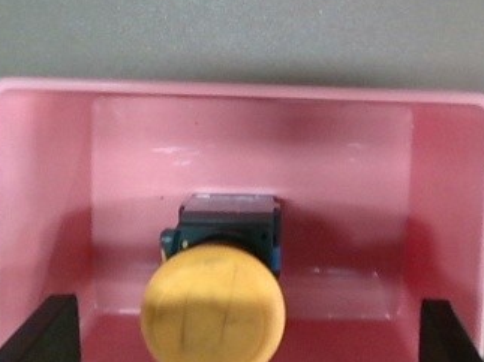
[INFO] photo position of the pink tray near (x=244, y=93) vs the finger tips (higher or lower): higher
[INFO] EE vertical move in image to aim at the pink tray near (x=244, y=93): up
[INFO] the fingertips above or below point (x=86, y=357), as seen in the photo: above
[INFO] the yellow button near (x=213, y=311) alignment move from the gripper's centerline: left by 1.0 centimetres, then up by 0.6 centimetres
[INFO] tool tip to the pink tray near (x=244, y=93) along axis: 0.7 centimetres
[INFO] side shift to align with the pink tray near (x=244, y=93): left by 0.3 centimetres
